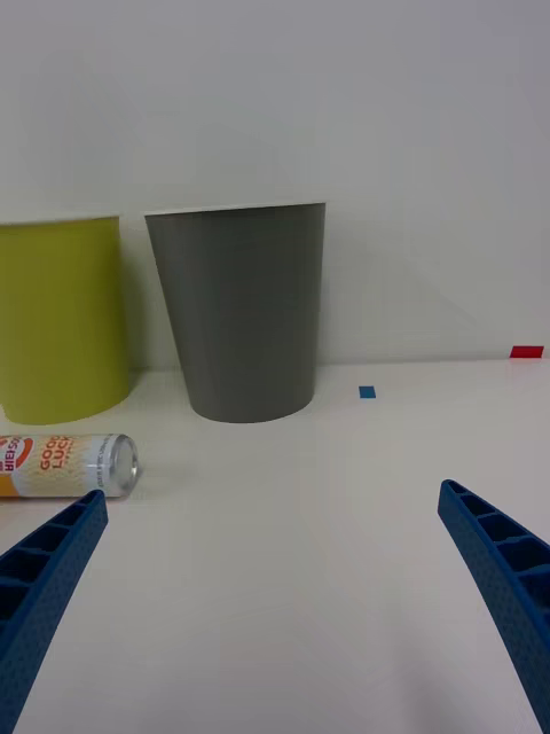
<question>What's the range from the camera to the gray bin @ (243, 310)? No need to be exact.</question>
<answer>453 mm</answer>
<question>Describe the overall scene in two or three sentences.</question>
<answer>A white surface stands against a plain white wall, with a yellow-green container and a dark gray container near the back and a printed item in front of them on the left. Small blue and red patches are visible toward the right. Two blue gripper fingers reach in from the lower left and right edges.</answer>
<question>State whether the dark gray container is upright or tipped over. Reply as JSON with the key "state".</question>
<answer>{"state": "upright"}</answer>
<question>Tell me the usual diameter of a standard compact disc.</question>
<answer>About 12 cm</answer>
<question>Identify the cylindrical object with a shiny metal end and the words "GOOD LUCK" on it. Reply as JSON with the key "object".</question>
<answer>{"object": "drink can"}</answer>
